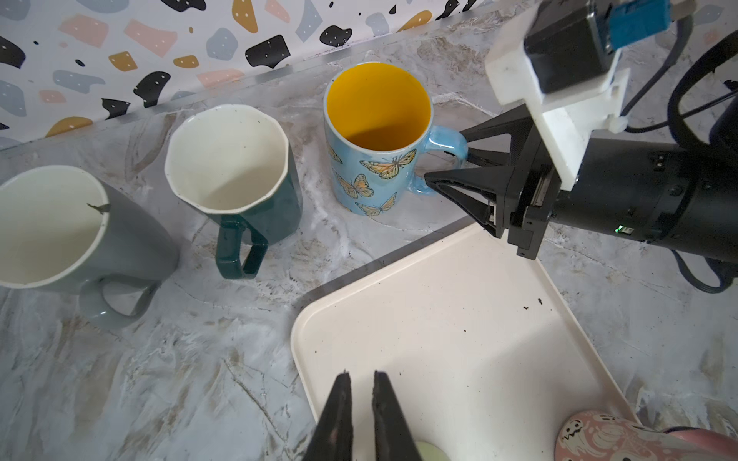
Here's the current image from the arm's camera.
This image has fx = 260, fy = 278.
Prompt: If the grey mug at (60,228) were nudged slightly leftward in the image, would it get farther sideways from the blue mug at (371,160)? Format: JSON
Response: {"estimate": "yes"}

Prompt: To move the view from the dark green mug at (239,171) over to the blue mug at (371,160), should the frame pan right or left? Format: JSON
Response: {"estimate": "right"}

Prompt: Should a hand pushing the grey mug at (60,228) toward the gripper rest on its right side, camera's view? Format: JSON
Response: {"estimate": "no"}

